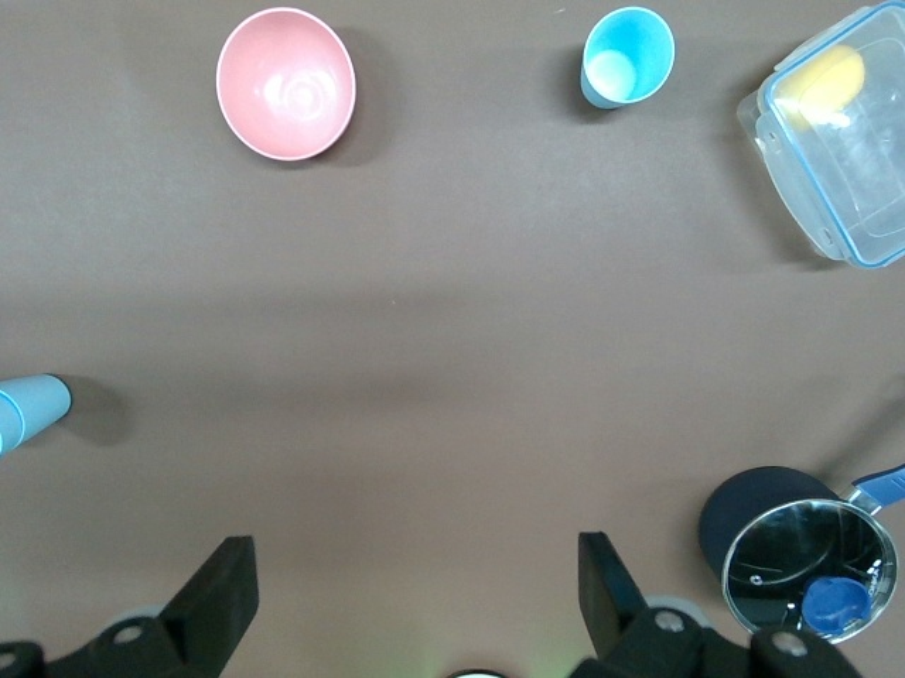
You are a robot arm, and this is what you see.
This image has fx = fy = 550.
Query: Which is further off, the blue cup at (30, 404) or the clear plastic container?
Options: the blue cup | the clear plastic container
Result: the blue cup
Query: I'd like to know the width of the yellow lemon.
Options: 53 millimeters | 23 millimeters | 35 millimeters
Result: 53 millimeters
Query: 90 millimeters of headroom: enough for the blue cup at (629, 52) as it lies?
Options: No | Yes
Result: Yes
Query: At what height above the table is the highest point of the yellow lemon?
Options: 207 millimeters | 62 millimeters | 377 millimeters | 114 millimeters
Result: 62 millimeters
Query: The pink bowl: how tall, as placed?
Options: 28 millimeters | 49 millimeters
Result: 49 millimeters
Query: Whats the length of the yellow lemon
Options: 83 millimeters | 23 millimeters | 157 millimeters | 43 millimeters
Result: 83 millimeters
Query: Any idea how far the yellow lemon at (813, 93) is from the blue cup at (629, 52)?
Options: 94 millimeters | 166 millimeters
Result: 166 millimeters
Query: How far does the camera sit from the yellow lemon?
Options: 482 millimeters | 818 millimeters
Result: 482 millimeters
